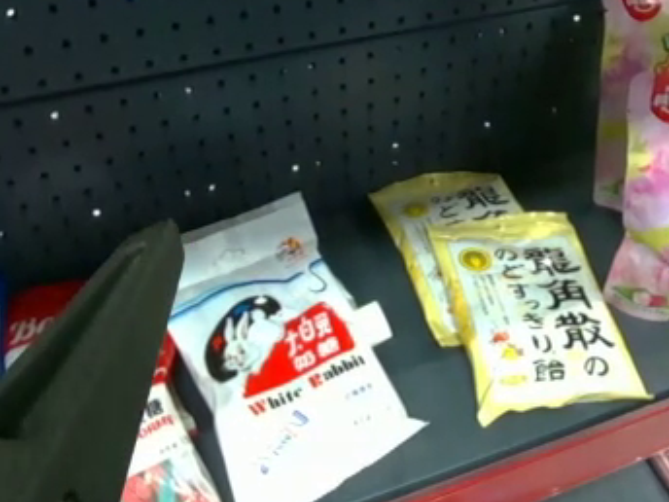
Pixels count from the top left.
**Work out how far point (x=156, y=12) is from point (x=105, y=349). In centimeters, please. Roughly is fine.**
42 cm.

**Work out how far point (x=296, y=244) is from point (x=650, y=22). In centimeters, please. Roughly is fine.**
35 cm.

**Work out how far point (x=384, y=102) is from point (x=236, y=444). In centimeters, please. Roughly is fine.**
31 cm.

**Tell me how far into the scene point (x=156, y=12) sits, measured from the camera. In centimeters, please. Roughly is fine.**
46 cm.

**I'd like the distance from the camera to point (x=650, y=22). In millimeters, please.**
522 mm.

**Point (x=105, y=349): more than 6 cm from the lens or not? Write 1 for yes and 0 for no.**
1

